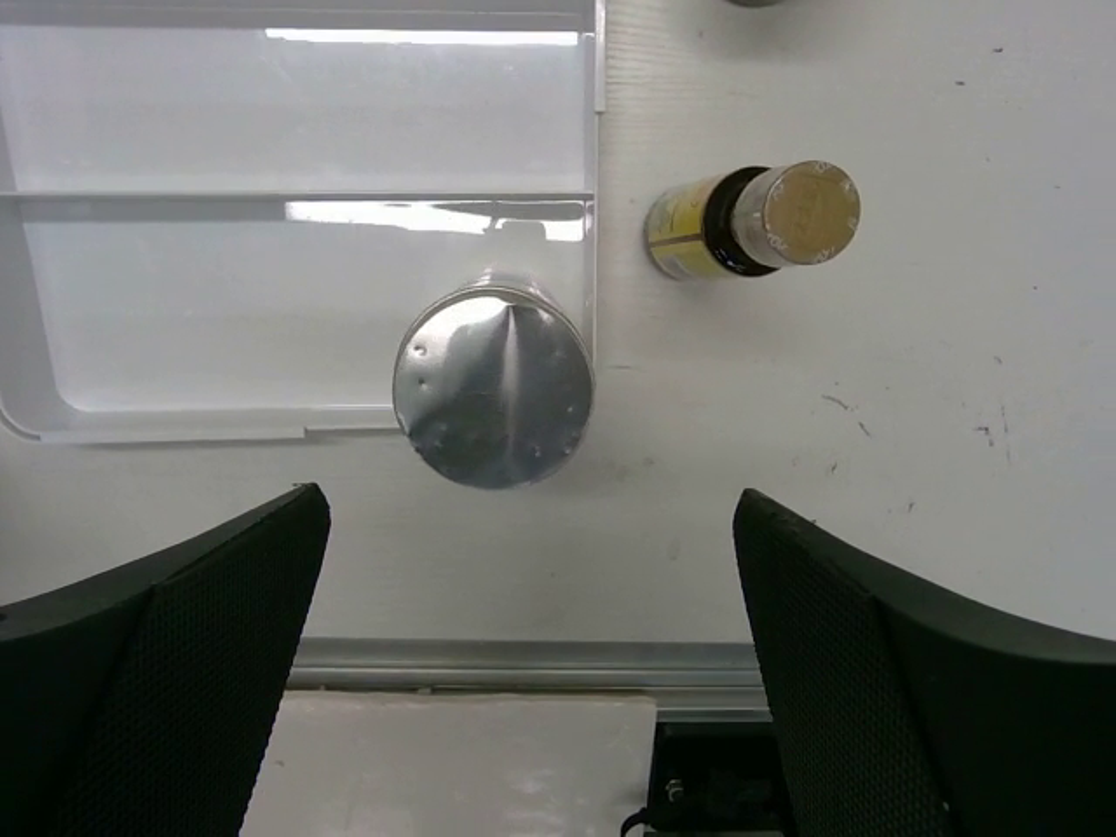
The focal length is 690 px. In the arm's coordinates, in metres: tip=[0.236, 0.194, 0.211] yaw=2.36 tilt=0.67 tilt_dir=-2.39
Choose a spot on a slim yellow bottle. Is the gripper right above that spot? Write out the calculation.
Slim yellow bottle: pixel (750, 222)
Spot straight below the gripper: (532, 450)
Gap right in the image ≈ 0.063 m
Gap up in the image ≈ 0.064 m
Image right, in the arm's axes = (cos(yaw), sin(yaw)) = (cos(2.36), sin(2.36)) = (-0.710, 0.704)
Image up, in the arm's axes = (-sin(yaw), cos(yaw)) = (-0.704, -0.710)
Move = gap right × image right + gap up × image up = 0.063 × (-0.710, 0.704) + 0.064 × (-0.704, -0.710) = (-0.090, -0.001) m
Goal = tip + move = (0.236, 0.194) + (-0.090, -0.001) = (0.146, 0.193) m
Length of the move = √((-0.090)² + (-0.001)²) = 0.090 m
Lined up (within 0.02 m)? 0.090 ≥ 0.02, so no
